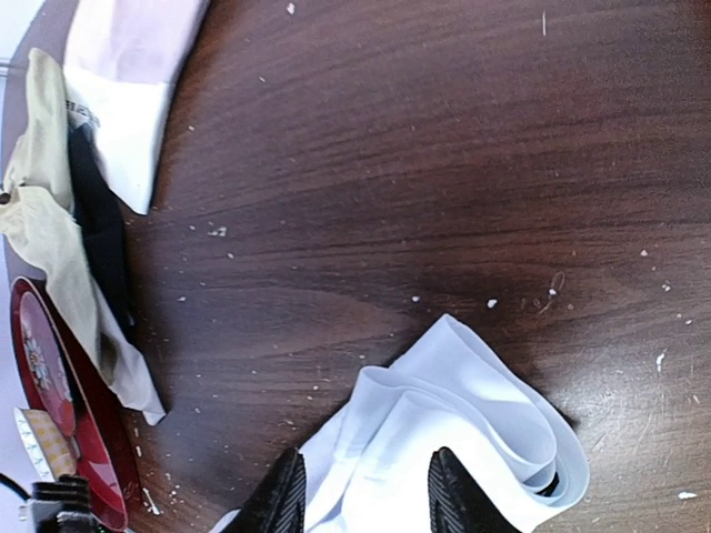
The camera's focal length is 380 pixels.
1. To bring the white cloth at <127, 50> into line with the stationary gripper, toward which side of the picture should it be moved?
Right
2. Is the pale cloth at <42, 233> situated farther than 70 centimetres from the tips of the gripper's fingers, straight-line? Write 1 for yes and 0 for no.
0
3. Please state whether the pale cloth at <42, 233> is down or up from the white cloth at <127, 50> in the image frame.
Down
